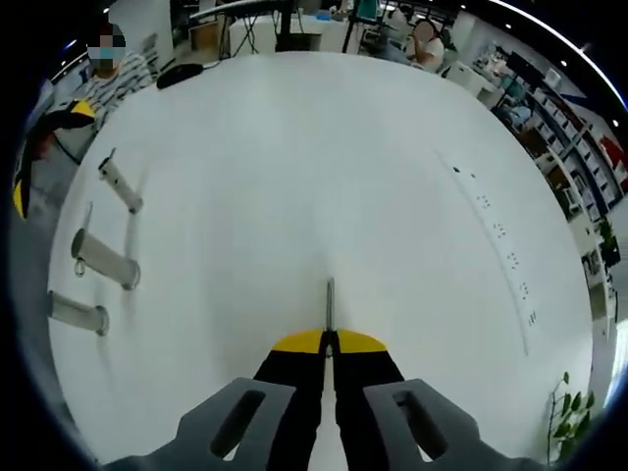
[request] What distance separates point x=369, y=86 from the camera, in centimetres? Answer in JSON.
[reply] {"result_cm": 29.4}
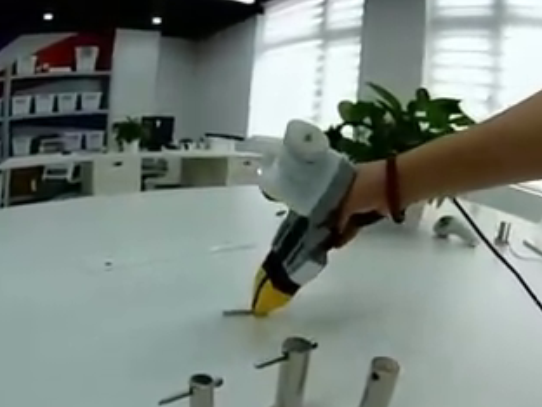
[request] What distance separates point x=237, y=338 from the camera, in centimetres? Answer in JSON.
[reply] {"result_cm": 33.6}
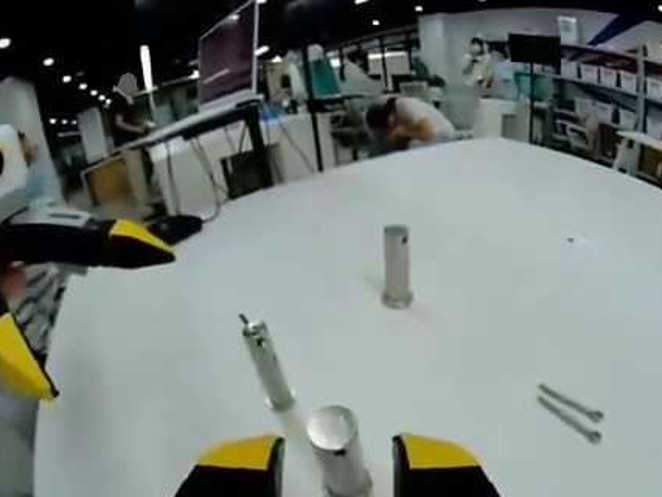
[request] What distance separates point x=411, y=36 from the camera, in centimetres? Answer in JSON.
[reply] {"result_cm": 472.4}
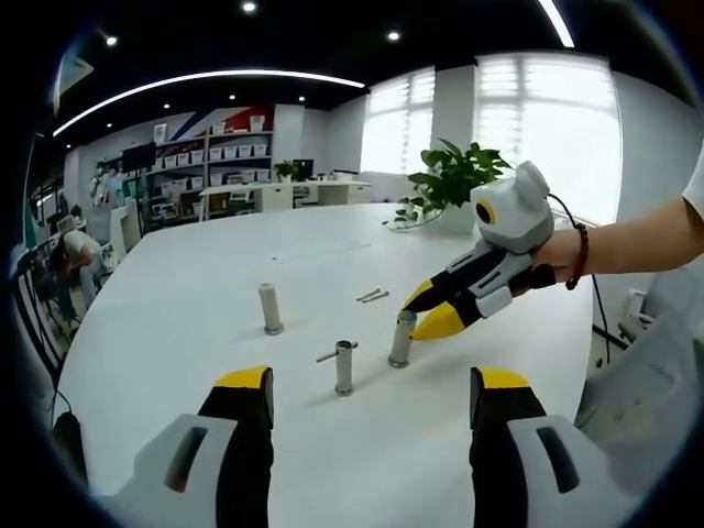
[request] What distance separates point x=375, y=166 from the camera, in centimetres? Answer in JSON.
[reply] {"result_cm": 385.2}
